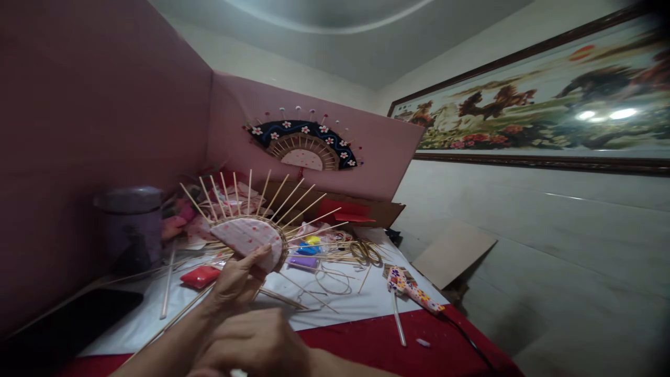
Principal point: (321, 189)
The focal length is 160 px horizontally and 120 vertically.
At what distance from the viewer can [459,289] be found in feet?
3.866

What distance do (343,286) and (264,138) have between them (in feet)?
1.954

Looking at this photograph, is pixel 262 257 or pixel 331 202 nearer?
pixel 262 257

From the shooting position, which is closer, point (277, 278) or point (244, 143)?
point (277, 278)

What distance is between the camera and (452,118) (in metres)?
1.446

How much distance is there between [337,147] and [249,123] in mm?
304

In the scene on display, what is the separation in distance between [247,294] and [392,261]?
0.438 meters

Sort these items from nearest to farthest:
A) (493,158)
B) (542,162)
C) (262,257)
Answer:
(262,257) → (542,162) → (493,158)

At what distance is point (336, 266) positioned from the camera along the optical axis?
44.4 centimetres

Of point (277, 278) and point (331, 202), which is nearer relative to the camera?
point (277, 278)

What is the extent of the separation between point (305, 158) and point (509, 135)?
145.9cm

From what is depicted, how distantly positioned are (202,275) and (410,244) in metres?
1.792

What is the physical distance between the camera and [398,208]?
75.0 cm

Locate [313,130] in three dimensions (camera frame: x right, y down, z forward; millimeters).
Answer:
(-28, -266, 558)

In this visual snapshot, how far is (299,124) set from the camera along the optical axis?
0.543 m

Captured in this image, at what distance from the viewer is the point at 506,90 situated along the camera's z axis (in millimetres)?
1130

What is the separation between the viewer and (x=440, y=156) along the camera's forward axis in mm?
1492

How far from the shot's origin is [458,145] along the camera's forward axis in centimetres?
140.2

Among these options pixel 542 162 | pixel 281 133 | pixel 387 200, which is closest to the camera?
pixel 281 133

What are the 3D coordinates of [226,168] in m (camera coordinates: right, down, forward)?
(-0.341, -0.099, 0.587)

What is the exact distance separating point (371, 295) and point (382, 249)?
246mm

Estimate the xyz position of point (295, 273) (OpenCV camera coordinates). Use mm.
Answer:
(-63, 267, 391)

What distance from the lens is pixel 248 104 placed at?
520mm
